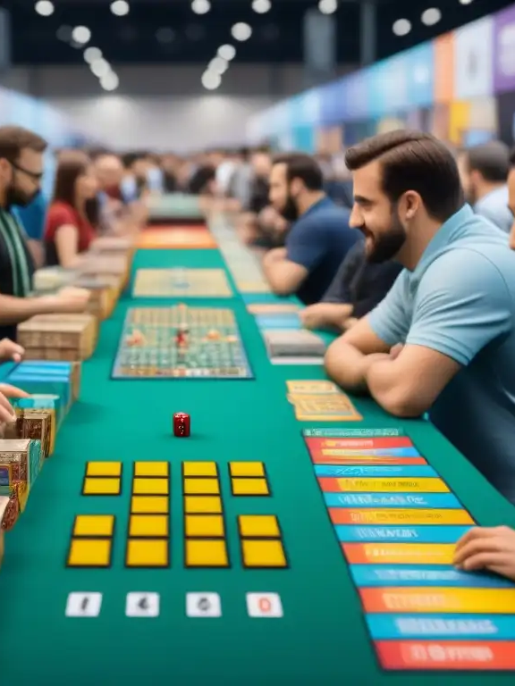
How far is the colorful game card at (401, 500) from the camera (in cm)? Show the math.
Edges: (324, 500), (459, 501)
True size ≈ 26.2 cm
Size in the image = sqrt((459 - 324)^2 + (501 - 500)^2) = 135 px
Focal length ≈ 960 px
Distance = focal length * true size / size in the image = 960 * 26.2 / 135 = 186.3 cm
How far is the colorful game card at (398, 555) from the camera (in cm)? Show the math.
Edges: (344, 553), (453, 553)
True size ≈ 18.5 cm
Size in the image = 453 - 344 = 109 px
Distance = focal length * true size / size in the image = 960 * 18.5 / 109 = 162.9 cm
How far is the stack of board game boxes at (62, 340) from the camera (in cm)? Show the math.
Edges: (16, 338), (97, 337)
True size ≈ 24.9 cm
Size in the image = sqrt((97 - 16)^2 + (338 - 337)^2) = 81 px
Distance = focal length * true size / size in the image = 960 * 24.9 / 81 = 295.1 cm
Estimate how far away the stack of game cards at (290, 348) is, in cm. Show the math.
Edges: (265, 346), (326, 346)
True size ≈ 20.3 cm
Size in the image = 326 - 265 = 61 px
Distance = focal length * true size / size in the image = 960 * 20.3 / 61 = 319.5 cm
